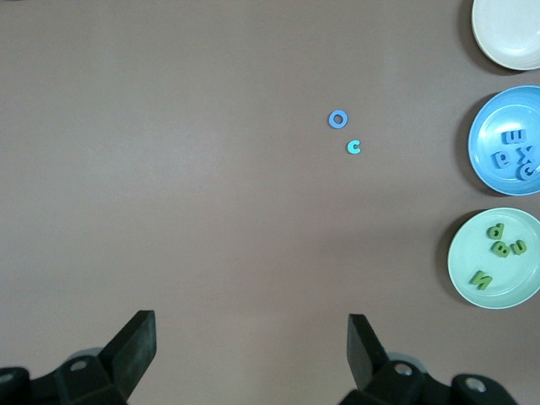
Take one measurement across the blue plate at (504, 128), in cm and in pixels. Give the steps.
Actual size ≈ 18.6 cm
Edges: (504, 91), (504, 193)
Size in the image = 193 − 91 = 102 px
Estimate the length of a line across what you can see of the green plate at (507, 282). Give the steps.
Actual size ≈ 19.6 cm
Edges: (494, 208), (494, 308)
Size in the image = 308 − 208 = 100 px
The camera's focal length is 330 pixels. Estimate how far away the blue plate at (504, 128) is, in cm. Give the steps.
Depth = focal length × actual size ÷ size in the image = 330 × 18.6 ÷ 102 = 60.2 cm
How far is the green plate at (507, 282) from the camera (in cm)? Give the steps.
Depth = focal length × actual size ÷ size in the image = 330 × 19.6 ÷ 100 = 64.7 cm
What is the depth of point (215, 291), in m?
0.650
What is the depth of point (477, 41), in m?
0.579
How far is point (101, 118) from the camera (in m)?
0.611
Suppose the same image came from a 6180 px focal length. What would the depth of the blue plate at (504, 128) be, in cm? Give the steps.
Depth = focal length × actual size ÷ size in the image = 6180 × 18.6 ÷ 102 = 1126.9 cm
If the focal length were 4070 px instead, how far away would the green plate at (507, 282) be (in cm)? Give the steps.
Depth = focal length × actual size ÷ size in the image = 4070 × 19.6 ÷ 100 = 797.7 cm
